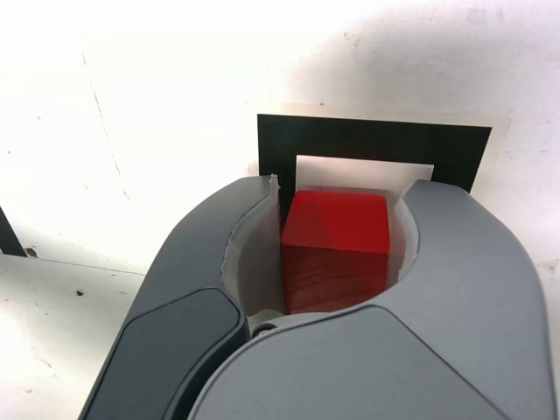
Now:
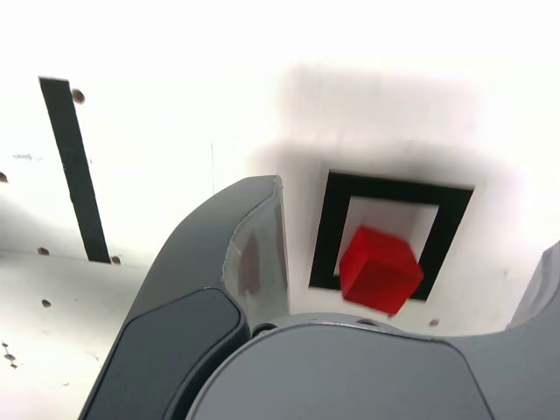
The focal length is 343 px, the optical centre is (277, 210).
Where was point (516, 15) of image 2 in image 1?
out of view
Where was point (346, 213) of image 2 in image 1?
[297, 180]
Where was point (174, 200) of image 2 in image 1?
[72, 172]
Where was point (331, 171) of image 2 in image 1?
[262, 116]
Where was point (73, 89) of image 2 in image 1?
out of view
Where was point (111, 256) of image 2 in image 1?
[25, 248]
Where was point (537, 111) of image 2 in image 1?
out of view
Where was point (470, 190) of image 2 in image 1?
[486, 127]
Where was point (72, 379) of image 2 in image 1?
[32, 387]
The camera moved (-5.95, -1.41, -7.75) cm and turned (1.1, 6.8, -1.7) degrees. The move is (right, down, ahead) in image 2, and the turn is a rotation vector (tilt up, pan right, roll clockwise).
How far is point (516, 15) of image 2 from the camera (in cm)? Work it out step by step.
Match in image 1: out of view, so can't triangulate
Estimated depth ≈ 17.5 cm
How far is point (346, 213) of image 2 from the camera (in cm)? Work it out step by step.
Match in image 1: (297, 180)
Lens distortion: small
Corrected for the turn = (297, 180) rotated by (-1.1, -6.8, 1.7) degrees = (257, 187)
Parallax in x = 257 - 346 = -89 px
Pixels from centre = 257 - 277 = -20 px
Depth = (focal length * move right - pixels from centre * move ahead) / parallax = (343 * (-5.95) - (-20) * (-7.75)) / (-89) = (-2040.85 - 155) / (-89) = -2195.85 / (-89) = 24.7 cm
